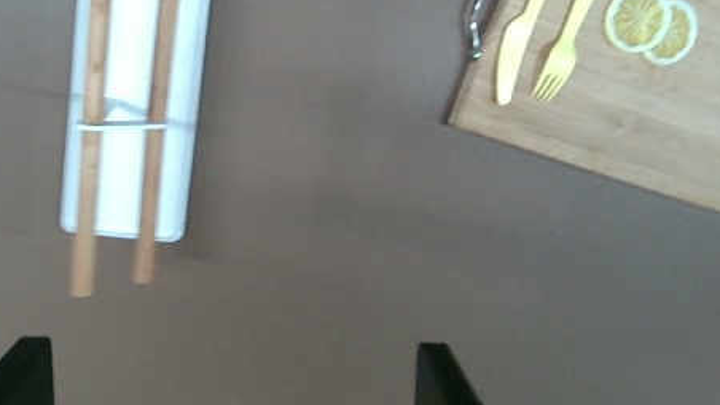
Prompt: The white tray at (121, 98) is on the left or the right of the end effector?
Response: My answer: left.

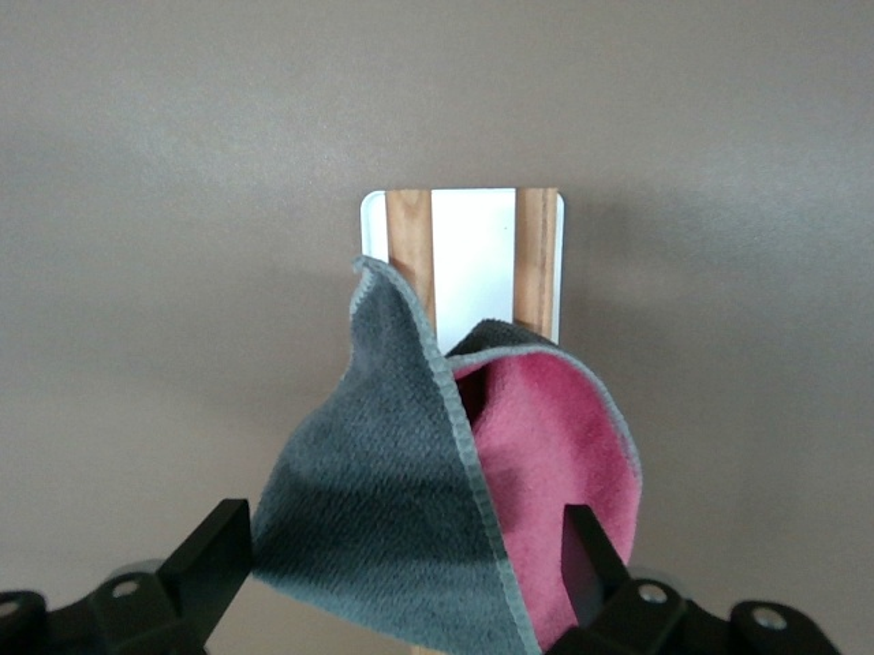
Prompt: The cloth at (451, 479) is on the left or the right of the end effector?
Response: My answer: right.

